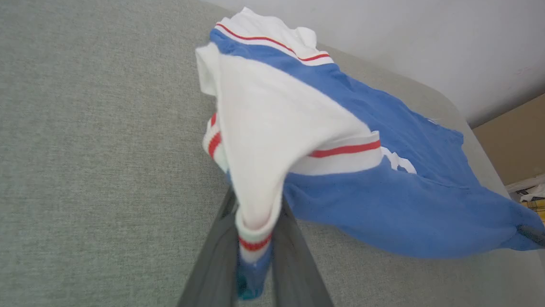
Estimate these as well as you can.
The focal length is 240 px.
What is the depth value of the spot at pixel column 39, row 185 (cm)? 12.5
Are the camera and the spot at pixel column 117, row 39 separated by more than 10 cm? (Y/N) Y
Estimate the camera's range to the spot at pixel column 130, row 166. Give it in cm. 15.1
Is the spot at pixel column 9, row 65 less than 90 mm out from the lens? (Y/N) N
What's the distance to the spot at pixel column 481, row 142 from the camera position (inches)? 37.2
